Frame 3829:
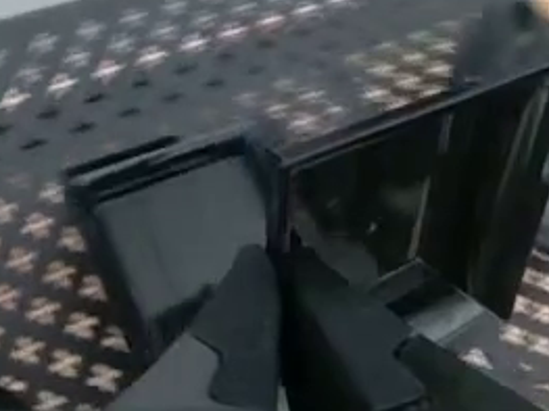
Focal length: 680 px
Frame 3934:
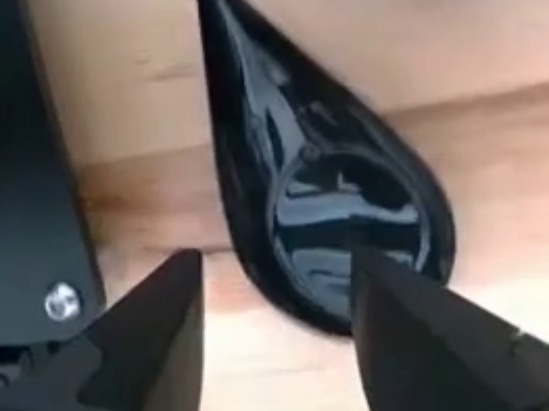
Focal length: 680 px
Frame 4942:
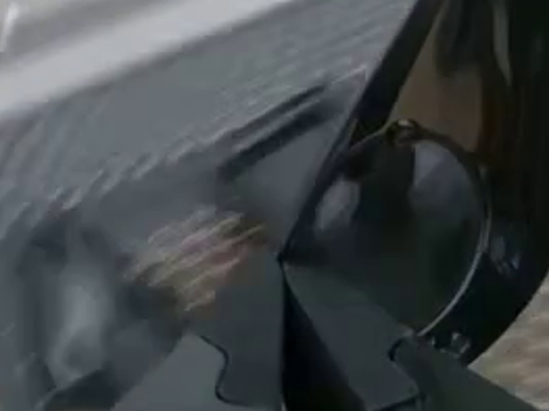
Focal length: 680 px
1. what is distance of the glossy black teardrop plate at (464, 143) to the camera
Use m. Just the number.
0.118
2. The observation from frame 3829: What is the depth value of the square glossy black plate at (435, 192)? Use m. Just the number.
0.129
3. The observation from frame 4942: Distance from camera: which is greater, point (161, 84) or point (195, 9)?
point (195, 9)
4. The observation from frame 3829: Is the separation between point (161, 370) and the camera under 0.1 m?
Yes
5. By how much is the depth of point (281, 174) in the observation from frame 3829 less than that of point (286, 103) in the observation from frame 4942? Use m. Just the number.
0.197
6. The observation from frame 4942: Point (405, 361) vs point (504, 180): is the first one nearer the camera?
Yes
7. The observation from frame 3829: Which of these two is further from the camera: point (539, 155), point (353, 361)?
point (539, 155)
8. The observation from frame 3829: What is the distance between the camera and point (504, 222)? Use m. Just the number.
0.137
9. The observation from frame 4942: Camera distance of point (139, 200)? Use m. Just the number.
0.274
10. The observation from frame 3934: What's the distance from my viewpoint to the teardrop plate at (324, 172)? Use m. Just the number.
0.156
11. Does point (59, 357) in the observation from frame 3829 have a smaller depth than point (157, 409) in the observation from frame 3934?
No
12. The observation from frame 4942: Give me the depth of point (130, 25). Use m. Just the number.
1.606
